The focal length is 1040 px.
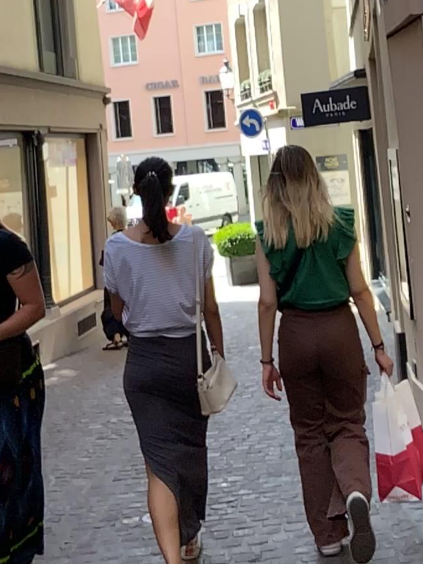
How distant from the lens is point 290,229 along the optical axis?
4.06 metres

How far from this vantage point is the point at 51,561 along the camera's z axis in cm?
463

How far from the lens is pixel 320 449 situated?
4.30 m

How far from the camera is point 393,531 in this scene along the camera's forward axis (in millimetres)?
4271

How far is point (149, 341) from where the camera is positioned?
4.04m

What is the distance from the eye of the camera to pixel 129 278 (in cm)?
404

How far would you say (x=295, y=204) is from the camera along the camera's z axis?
13.3 feet

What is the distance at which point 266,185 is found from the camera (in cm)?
414

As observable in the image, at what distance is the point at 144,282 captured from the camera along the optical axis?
13.2ft
